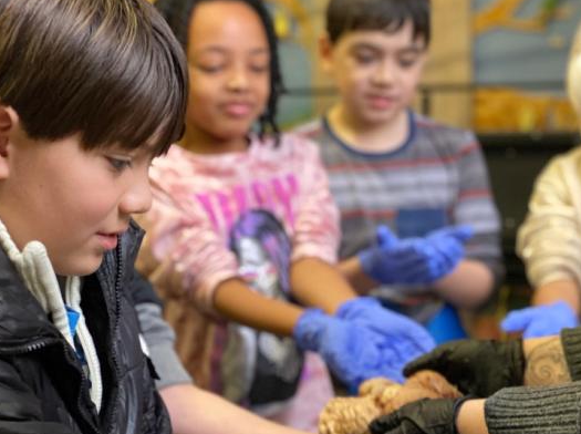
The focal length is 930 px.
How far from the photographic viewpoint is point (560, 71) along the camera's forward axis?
142 inches

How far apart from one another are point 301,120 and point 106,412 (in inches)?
123

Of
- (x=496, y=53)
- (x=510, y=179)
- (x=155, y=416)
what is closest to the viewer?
(x=155, y=416)

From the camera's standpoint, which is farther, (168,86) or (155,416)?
(155,416)

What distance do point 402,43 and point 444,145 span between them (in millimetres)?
275

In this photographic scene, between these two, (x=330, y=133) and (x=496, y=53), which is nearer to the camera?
(x=330, y=133)

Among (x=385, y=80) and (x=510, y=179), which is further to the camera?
(x=510, y=179)

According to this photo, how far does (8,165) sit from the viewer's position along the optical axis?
85 centimetres

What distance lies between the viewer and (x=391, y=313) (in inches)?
64.7

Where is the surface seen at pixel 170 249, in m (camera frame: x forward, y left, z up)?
(1.67, 0.21, -0.06)

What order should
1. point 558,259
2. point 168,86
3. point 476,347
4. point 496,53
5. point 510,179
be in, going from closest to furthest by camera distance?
point 168,86 < point 476,347 < point 558,259 < point 510,179 < point 496,53

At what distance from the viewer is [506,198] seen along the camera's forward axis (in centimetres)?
315

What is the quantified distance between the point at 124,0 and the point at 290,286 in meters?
1.01

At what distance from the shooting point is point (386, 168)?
2127mm

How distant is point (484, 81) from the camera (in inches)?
148

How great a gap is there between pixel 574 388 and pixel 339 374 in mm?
675

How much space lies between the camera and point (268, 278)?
1.77 metres

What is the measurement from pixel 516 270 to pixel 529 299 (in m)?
0.11

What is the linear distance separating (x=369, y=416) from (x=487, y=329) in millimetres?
1464

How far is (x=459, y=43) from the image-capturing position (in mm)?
3762

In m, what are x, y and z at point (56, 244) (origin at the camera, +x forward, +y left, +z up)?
(0.88, 0.22, -0.03)

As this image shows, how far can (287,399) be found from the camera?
173 centimetres

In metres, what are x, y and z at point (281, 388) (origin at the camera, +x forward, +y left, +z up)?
(1.73, 0.02, -0.32)
